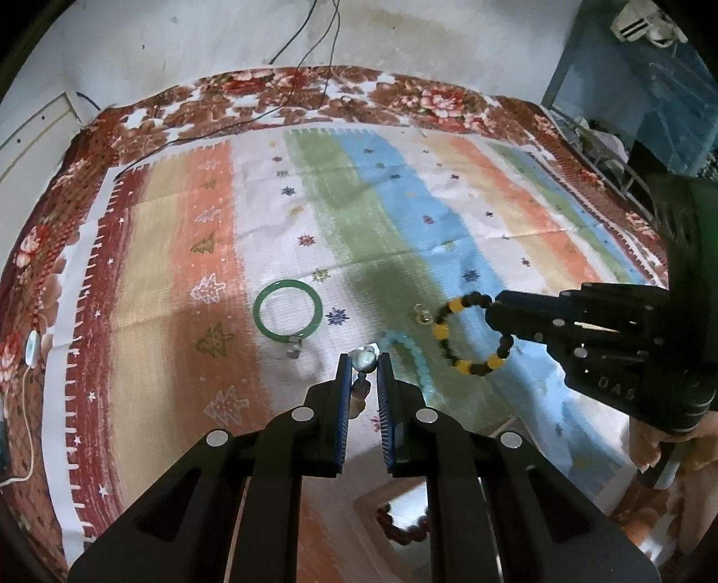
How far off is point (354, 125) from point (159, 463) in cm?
72.7

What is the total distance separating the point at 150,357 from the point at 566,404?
485 millimetres

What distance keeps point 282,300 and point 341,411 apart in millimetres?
222

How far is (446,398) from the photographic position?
25.7 centimetres

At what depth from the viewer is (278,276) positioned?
0.999 feet

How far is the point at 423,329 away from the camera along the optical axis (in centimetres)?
29.8

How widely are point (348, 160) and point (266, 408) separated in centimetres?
44.6

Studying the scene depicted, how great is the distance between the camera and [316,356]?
0.852ft

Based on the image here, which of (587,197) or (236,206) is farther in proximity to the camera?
(587,197)

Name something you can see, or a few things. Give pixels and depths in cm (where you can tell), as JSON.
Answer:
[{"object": "light blue bead bracelet", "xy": [410, 354]}, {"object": "green bangle", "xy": [287, 309]}, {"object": "striped cloth", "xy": [404, 215], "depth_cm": 40.6}, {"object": "pale clear-bead bracelet", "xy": [364, 358]}]

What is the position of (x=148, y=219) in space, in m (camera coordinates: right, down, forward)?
(-0.332, -0.118, 0.319)

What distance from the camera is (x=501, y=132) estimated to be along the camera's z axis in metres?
0.816

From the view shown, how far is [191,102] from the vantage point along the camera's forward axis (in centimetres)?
53.4

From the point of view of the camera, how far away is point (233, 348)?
0.246m

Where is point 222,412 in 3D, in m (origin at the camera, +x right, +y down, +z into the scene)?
(-0.125, 0.103, 0.206)

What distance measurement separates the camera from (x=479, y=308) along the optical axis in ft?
1.075

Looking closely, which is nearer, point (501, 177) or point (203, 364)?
point (203, 364)

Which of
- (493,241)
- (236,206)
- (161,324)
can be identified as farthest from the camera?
(493,241)
